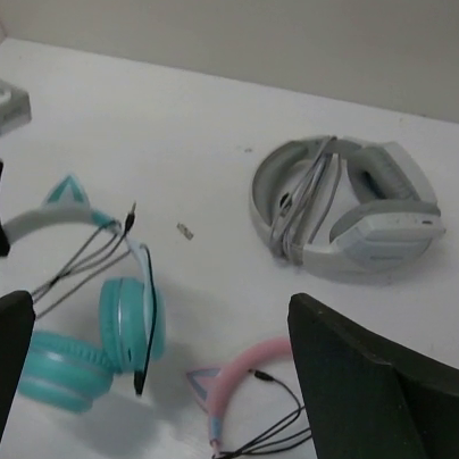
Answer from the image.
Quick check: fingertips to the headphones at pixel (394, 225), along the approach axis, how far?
0.234 m
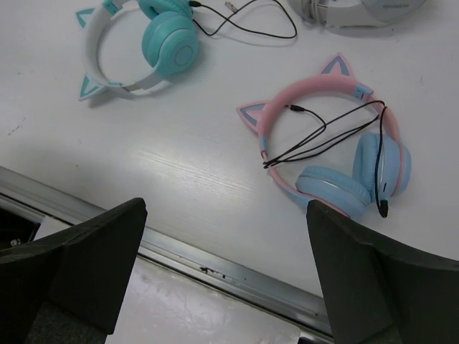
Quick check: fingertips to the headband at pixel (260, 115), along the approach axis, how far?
0.234 m
